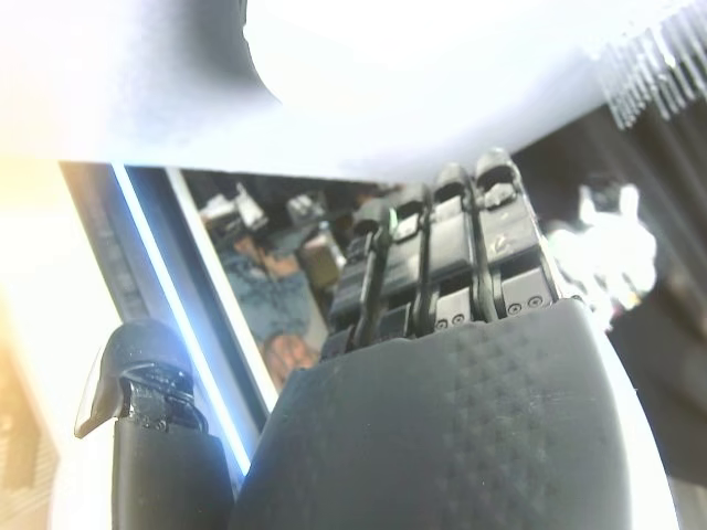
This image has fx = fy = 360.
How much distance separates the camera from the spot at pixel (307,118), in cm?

31.9 centimetres

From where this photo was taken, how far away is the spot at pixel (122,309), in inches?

17.8 inches

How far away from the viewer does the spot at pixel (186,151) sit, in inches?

11.3 inches

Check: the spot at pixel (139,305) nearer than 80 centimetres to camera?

yes

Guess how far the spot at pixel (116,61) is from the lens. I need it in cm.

18.3 centimetres

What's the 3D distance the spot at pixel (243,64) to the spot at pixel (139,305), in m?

0.372 metres

